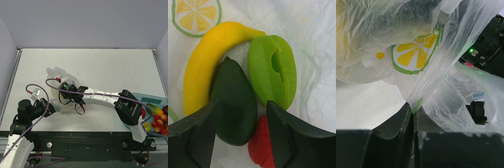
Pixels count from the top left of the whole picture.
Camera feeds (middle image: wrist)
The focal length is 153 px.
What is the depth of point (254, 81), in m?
0.15
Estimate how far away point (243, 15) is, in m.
0.20
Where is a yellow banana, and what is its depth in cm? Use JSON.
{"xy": [203, 63], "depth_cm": 15.0}
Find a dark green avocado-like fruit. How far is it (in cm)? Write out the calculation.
Pixel: (232, 101)
Opposite edges: (225, 58), (241, 145)
Size in pixels = √((241 - 225)² + (145 - 58)²) = 88 px
True size ≈ 9.3 cm
Depth = focal length · true size / size in pixels = 153 · 9.3 / 88 = 16.2 cm
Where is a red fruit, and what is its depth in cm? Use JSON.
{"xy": [259, 148], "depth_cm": 15.6}
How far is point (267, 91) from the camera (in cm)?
15.2
